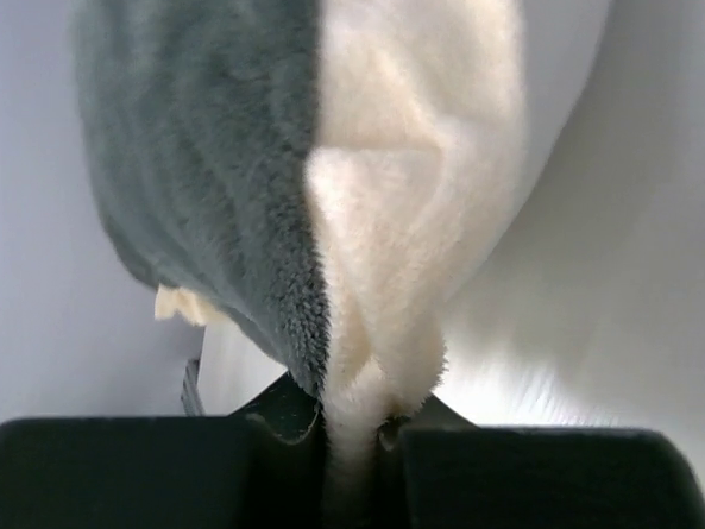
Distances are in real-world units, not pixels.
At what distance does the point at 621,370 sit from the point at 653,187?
0.06 meters

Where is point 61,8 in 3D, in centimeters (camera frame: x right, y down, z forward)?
(-35.0, -30.7, 56.2)

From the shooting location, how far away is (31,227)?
24.91 inches

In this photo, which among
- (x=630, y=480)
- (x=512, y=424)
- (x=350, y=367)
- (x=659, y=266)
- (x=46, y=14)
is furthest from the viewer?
(x=46, y=14)

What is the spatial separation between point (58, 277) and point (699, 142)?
751mm

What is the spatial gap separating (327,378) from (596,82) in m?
0.16

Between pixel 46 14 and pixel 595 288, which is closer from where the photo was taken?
pixel 595 288

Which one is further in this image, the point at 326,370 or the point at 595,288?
the point at 595,288

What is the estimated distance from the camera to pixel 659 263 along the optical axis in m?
0.15

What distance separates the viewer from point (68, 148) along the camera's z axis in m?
0.62

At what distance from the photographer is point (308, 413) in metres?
0.08

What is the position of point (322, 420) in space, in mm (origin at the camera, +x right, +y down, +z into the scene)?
(-5, 26, 78)

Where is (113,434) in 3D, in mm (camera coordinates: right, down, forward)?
(-17, 12, 34)

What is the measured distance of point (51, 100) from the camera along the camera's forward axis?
1.939 feet

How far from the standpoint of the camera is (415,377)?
8.5 centimetres

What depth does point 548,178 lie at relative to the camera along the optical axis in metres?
0.19

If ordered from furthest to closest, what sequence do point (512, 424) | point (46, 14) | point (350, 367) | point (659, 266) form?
point (46, 14) → point (512, 424) → point (659, 266) → point (350, 367)

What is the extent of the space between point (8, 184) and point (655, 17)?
27.86 inches

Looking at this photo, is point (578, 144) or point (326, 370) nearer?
point (326, 370)

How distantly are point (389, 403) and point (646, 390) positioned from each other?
0.12 metres

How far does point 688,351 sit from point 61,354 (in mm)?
800

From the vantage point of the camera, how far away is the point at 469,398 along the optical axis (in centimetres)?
22.6

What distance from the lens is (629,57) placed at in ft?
0.53
